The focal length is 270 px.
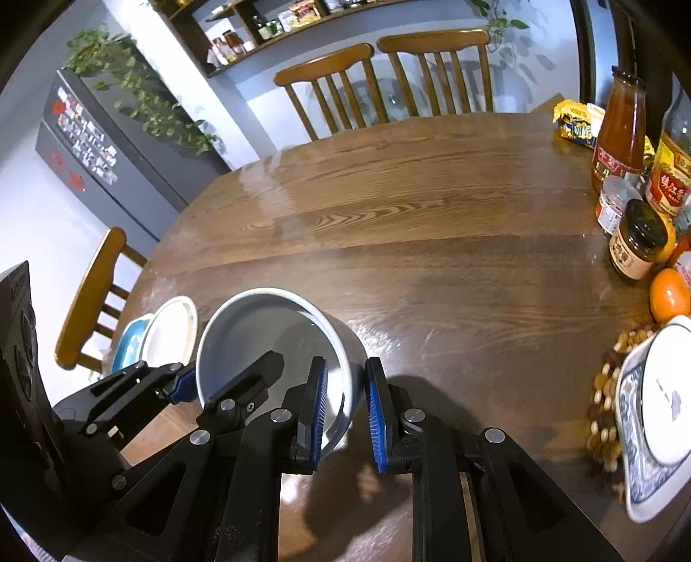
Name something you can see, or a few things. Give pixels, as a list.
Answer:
- blue-patterned dish (633,448)

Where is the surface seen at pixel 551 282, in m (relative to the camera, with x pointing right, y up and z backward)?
(0.203, 0.013, -0.201)

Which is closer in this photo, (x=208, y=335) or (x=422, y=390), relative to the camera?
(x=208, y=335)

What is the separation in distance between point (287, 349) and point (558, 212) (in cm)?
32.7

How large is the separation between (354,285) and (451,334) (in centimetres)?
11.5

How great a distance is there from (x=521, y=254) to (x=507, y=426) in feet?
0.548

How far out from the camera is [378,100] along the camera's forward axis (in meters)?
0.863

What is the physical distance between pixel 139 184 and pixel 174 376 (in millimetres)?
1376

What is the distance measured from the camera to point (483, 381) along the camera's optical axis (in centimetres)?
18.9

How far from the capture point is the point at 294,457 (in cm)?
6.6

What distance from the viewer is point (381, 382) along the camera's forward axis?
0.323ft

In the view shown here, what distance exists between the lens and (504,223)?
25.2cm

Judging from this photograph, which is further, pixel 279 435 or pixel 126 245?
pixel 126 245

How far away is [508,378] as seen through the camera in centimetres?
18.1

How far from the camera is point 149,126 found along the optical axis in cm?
84.2

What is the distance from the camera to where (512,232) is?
0.794 feet

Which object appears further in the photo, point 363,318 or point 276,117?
point 276,117

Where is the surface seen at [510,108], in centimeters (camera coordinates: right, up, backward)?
(83.2, 92.6, -87.5)
